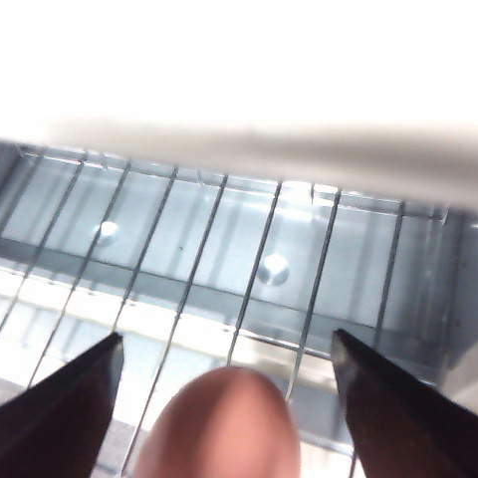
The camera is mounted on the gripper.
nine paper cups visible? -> No.
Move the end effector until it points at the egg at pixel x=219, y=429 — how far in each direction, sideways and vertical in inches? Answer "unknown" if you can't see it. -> 0.1 in left, 1.0 in down.
